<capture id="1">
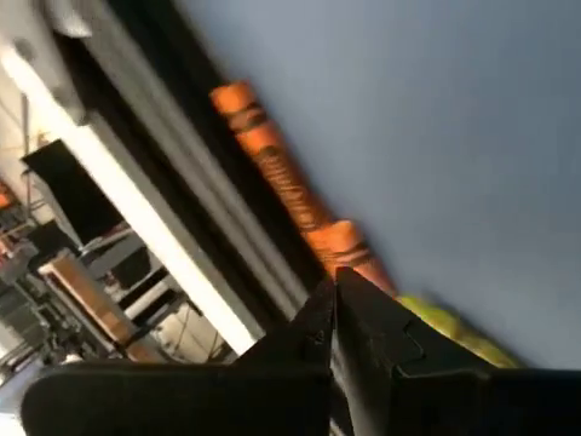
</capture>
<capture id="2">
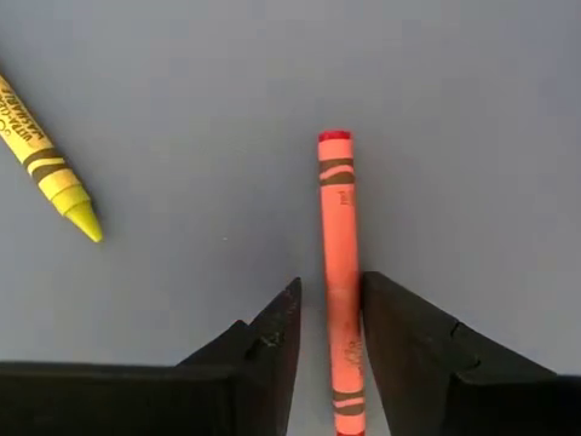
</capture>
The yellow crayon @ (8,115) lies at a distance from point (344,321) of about 90 millimeters.
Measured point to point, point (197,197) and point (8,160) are 46 millimeters apart.
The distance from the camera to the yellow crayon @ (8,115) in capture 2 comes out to 86 millimeters.
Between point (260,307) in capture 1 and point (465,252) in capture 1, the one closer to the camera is point (465,252) in capture 1.
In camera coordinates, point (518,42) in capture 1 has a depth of 61 millimeters.
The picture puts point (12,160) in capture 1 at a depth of 4075 millimeters.
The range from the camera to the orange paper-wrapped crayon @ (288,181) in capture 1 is 114 millimeters.
